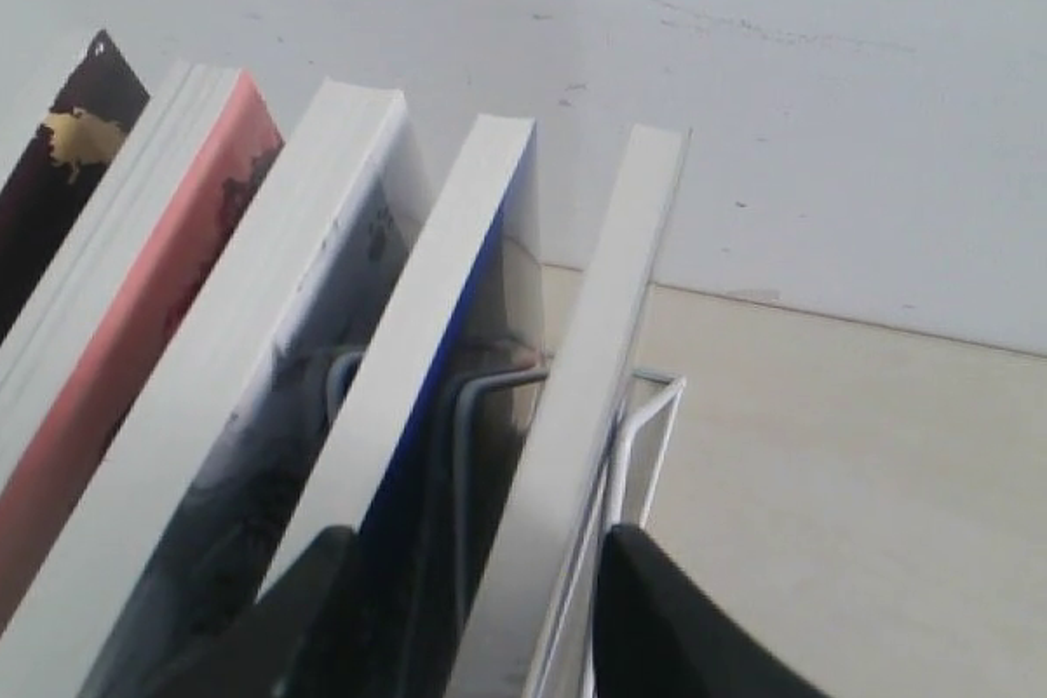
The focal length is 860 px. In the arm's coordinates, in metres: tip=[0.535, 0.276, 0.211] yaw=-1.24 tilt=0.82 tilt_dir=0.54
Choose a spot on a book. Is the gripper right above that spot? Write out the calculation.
Book: pixel (27, 446)
Where the gripper would land: (487, 592)
Gap right in the image ~ -0.084 m
Gap up in the image ~ 0.028 m
Image right, in the arm's axes = (cos(yaw), sin(yaw)) = (cos(-1.24), sin(-1.24)) = (0.325, -0.946)
Image up, in the arm's axes = (-sin(yaw), cos(yaw)) = (0.946, 0.325)
Move = gap right * image right + gap up * image up = -0.084 * (0.325, -0.946) + 0.028 * (0.946, 0.325) = (-0.001, 0.089) m
Target = tip + move = (0.535, 0.276) + (-0.001, 0.089) = (0.534, 0.365) m
Distance to move = sqrt((-0.001)**2 + 0.089**2) = 0.089 m
Lined up (within 0.02 m)? 0.089 >= 0.02, so no
